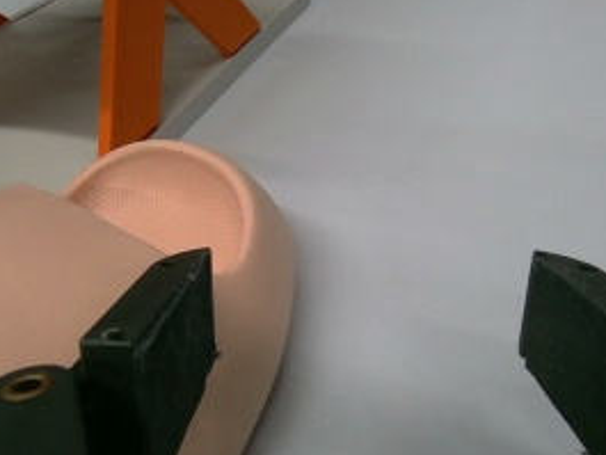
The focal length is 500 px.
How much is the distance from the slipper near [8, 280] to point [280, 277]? ~71 millimetres
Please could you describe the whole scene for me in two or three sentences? A pale pink slipper with a textured insole lies at the left on a smooth, light grey surface. Two dark gripper fingers reach in from the lower left and the right, with the left one overlapping the slipper. At the upper left, orange supports stand on a flat grey base.
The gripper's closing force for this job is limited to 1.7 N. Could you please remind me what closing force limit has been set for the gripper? The closing force limit is 1.7 N.
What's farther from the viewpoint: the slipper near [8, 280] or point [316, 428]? Point [316, 428]
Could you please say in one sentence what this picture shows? A close-up from a gripper's camera shows a pinkish slipper between two dark gripper fingers on a pale surface, with orange supports on a grey base behind it.
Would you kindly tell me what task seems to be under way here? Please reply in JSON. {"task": "gripping or moving a slipper", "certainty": "likely, but not certain from one image"}
